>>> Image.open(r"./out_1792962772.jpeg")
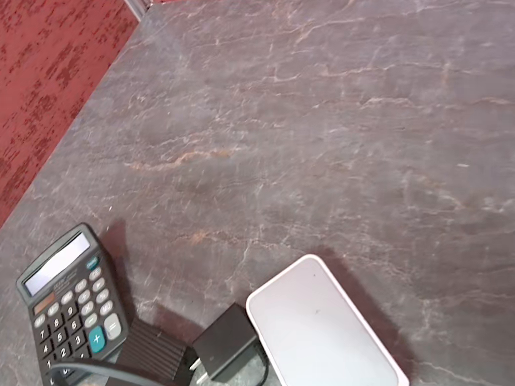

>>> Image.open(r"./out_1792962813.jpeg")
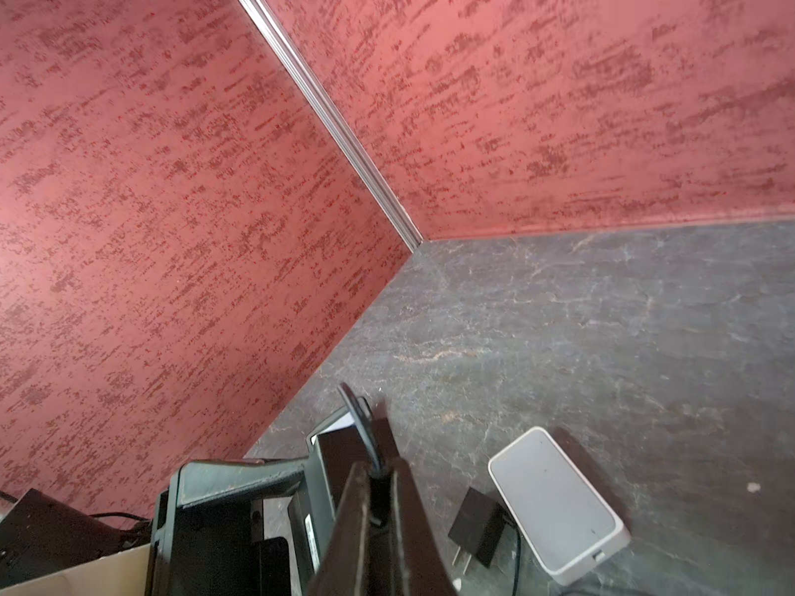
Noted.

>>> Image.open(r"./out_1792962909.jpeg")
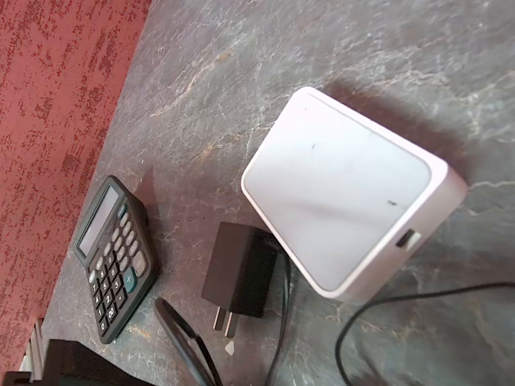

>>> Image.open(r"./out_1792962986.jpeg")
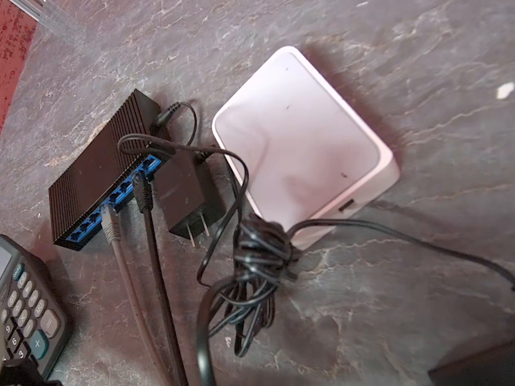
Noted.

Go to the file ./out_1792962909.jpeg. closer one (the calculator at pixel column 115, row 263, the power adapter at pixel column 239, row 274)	power adapter
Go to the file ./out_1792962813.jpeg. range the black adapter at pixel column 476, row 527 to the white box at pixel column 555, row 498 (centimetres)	7.5
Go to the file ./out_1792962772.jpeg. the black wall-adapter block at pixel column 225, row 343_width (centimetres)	4.9
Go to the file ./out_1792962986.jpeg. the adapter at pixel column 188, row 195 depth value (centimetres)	22.3
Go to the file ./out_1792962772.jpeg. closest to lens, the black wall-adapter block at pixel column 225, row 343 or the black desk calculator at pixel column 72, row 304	black wall-adapter block
